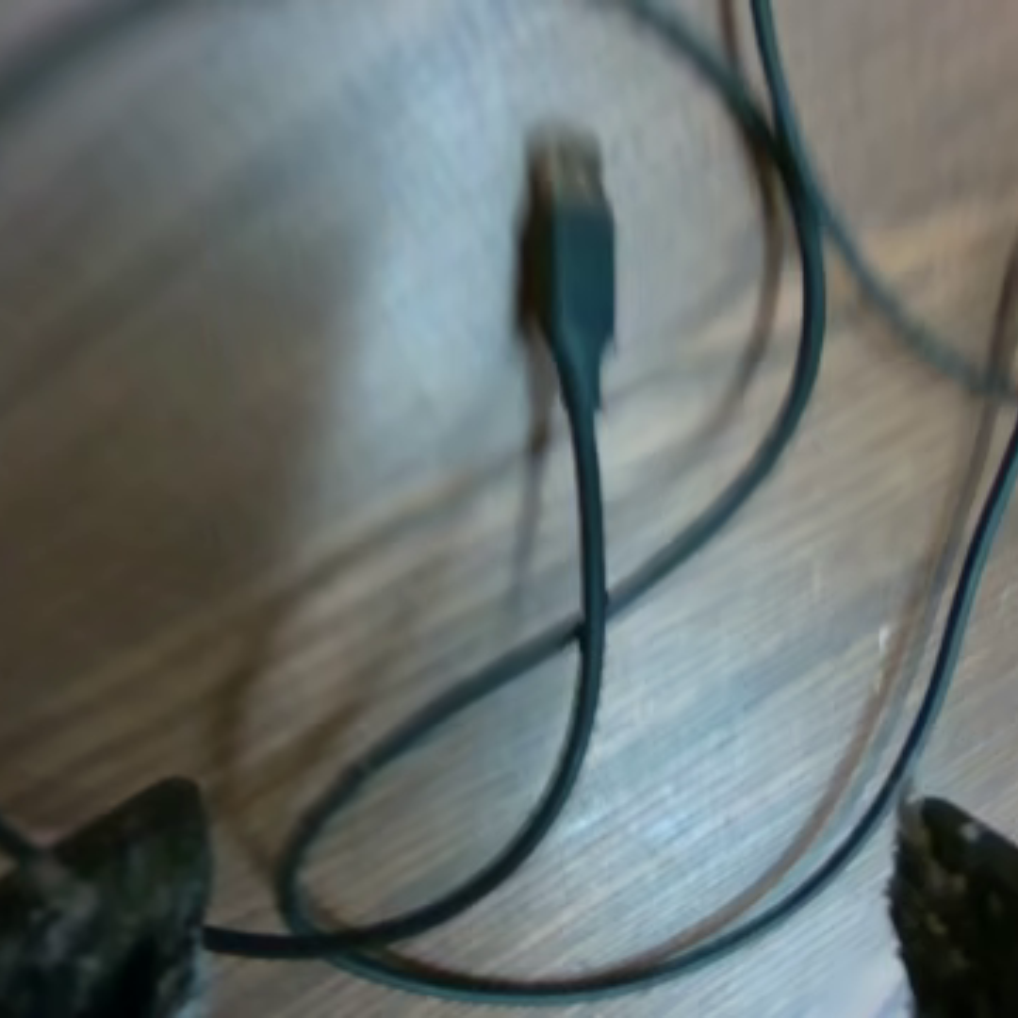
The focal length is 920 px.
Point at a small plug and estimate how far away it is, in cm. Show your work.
Pixel: (572, 284)
Opposite edges: (569, 128), (569, 383)
Span in pixels = 383 - 128 = 255 px
True span ≈ 4.6 cm
Depth = focal length × true span / span in pixels = 920 × 4.6 / 255 = 16.6 cm
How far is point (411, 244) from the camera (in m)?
0.16
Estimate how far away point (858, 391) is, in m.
0.19
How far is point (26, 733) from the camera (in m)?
0.16
